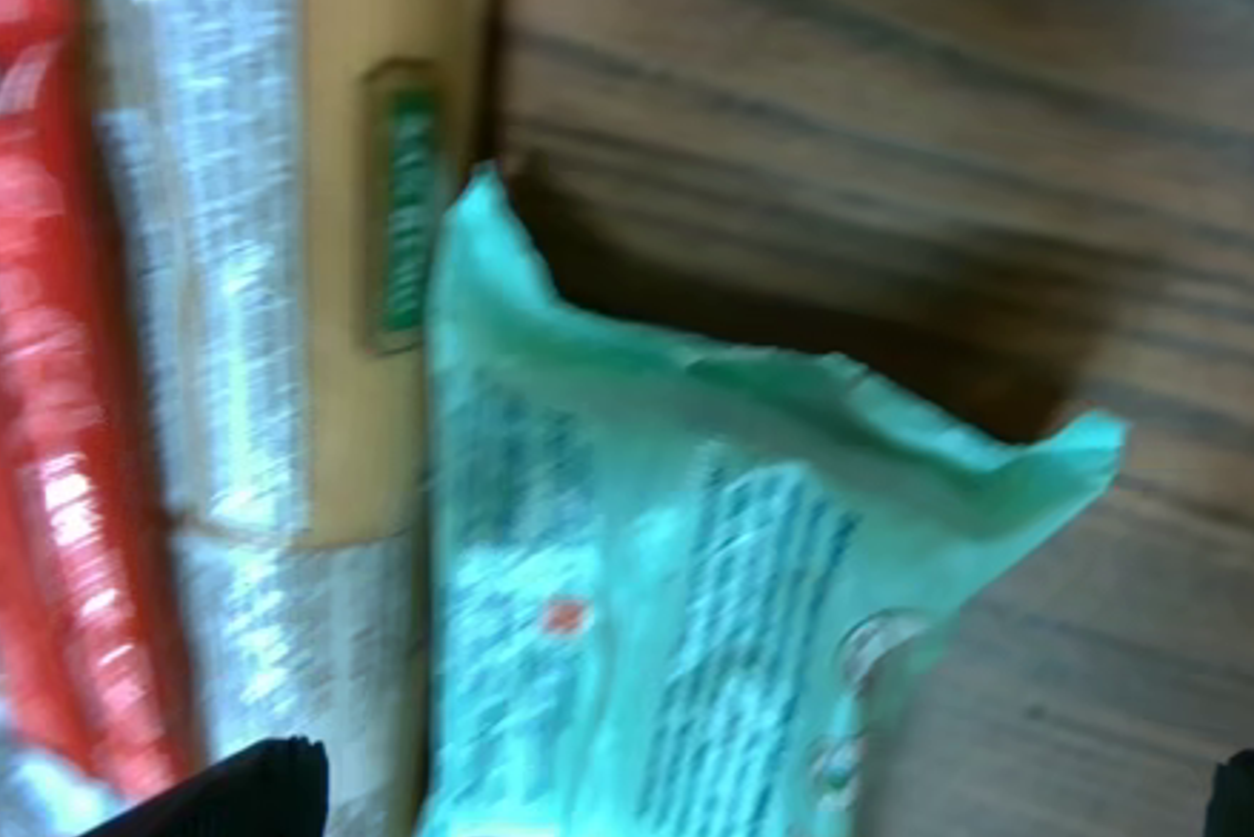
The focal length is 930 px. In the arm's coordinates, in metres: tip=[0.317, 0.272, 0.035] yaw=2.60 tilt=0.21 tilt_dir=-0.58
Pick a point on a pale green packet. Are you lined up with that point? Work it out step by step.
Pale green packet: pixel (729, 524)
Spot straight below the gripper: (795, 701)
Error right in the picture ≈ -0.008 m
Error up in the picture ≈ 0.022 m
Picture right, in the arm's axes = (cos(yaw), sin(yaw)) = (cos(2.60), sin(2.60)) = (-0.857, 0.516)
Picture up, in the arm's axes = (-sin(yaw), cos(yaw)) = (-0.516, -0.857)
Move = error right × picture right + error up × picture up = -0.008 × (-0.857, 0.516) + 0.022 × (-0.516, -0.857) = (-0.004, -0.023) m
Target = tip + move = (0.317, 0.272) + (-0.004, -0.023) = (0.313, 0.249) m
Distance to move = √((-0.004)² + (-0.023)²) = 0.023 m
Lined up (within 0.02 m)? 0.023 ≥ 0.02, so no
